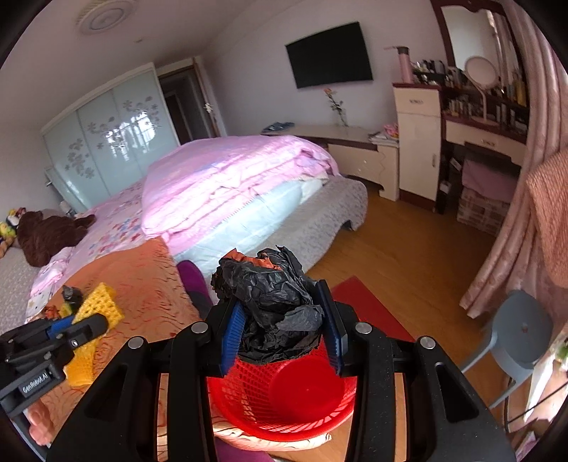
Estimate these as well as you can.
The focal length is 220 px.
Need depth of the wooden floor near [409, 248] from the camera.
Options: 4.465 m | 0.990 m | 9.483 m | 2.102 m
0.990 m
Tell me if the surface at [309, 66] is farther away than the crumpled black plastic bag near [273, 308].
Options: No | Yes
Yes
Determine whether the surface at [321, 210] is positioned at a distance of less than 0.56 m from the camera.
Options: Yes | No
No
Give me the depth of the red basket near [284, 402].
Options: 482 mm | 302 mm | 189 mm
302 mm
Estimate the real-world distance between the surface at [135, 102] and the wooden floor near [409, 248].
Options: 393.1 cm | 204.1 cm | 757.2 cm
393.1 cm
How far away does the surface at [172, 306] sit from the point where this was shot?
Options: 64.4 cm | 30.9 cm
30.9 cm
